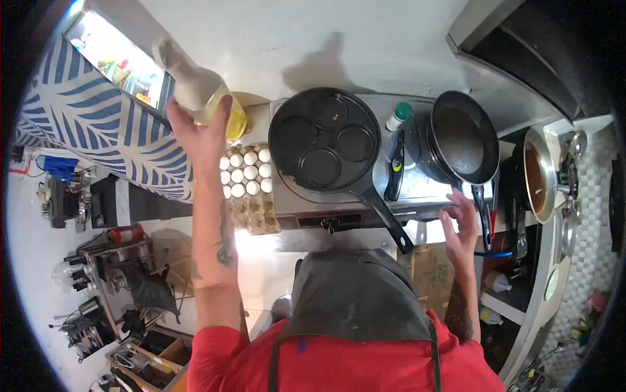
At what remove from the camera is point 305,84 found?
56.1 centimetres

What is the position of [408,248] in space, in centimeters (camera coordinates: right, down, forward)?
(20.8, 9.9, 41.9)

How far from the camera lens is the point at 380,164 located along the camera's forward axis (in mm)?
506

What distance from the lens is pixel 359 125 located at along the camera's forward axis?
1.550ft

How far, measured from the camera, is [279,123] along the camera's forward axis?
46.5 cm

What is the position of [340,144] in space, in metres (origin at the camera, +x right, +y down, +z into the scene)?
(0.057, -0.146, 0.472)

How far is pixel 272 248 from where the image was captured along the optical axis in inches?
53.29

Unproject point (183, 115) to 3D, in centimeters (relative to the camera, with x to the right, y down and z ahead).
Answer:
(-18.8, -12.6, 21.7)

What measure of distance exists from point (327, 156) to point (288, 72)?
28.8 cm

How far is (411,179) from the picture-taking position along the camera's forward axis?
0.500m

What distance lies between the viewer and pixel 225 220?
0.316 m

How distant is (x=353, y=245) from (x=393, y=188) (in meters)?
0.272

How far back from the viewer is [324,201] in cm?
47.9

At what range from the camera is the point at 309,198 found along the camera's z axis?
48.5cm
